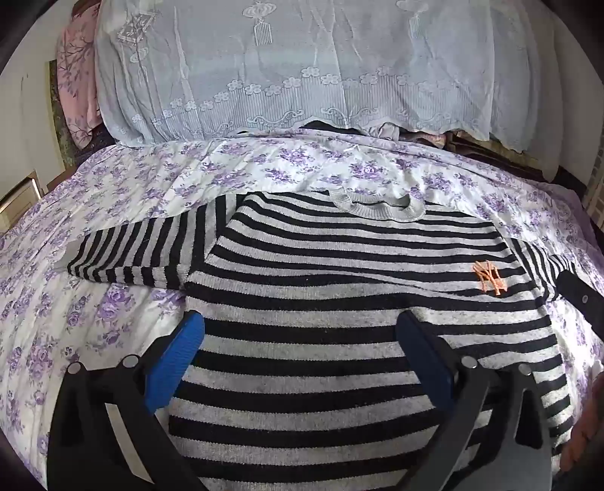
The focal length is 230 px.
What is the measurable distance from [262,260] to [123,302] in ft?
0.52

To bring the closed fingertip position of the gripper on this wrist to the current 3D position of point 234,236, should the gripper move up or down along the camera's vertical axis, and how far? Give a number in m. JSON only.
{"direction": "up", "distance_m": 0.048}

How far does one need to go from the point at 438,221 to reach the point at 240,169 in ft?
1.20

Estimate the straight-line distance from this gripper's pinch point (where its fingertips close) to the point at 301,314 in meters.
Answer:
0.06

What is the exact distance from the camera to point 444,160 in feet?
1.49

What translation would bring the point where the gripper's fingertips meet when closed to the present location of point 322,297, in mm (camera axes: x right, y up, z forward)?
(21, -8, 68)

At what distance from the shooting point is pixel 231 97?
0.59m

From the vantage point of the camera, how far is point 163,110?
60.6 cm

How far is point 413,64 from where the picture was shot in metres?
0.43

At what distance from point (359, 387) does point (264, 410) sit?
7.0 cm

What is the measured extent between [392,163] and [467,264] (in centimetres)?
29.8

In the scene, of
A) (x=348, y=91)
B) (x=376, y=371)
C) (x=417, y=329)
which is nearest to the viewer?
(x=417, y=329)

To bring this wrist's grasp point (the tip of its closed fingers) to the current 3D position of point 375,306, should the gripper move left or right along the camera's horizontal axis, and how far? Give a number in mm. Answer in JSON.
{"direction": "right", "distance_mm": 65}

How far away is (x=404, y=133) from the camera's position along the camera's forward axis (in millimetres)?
584

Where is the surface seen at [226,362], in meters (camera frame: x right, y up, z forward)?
(-0.055, -0.087, 0.156)

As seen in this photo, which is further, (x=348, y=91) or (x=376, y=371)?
(x=348, y=91)

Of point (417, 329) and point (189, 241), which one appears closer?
point (417, 329)

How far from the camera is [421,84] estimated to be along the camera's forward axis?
0.46 meters

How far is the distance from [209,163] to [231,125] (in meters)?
0.28

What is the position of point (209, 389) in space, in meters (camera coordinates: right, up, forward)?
(-0.066, -0.104, 0.139)

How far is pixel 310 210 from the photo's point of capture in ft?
1.06

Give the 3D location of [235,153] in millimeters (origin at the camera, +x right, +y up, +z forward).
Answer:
(-145, 217, 489)

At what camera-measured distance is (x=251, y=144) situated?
0.52 metres

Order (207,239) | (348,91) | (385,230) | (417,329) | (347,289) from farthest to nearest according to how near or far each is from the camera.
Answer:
(348,91)
(385,230)
(207,239)
(347,289)
(417,329)

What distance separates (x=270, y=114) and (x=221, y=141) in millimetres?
183

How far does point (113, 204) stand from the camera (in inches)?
14.28

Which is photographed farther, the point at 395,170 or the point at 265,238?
the point at 395,170
